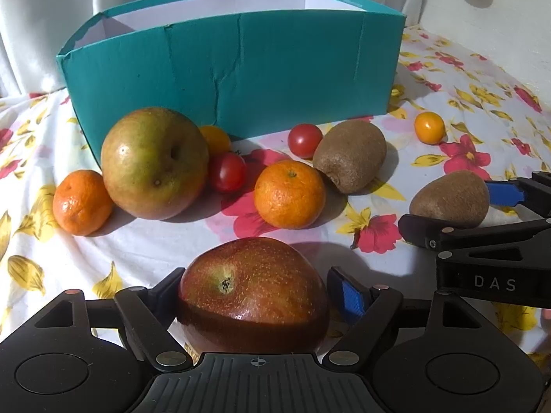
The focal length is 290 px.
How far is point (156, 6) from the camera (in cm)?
30.2
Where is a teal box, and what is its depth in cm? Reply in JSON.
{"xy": [250, 60], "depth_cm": 19.7}
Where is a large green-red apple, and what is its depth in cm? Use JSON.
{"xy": [250, 295], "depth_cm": 9.9}
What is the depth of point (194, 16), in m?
0.330
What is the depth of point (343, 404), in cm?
4.5
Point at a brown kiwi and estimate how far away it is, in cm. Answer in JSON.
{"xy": [350, 154], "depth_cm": 18.2}
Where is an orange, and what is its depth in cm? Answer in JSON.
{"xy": [289, 191], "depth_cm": 16.7}
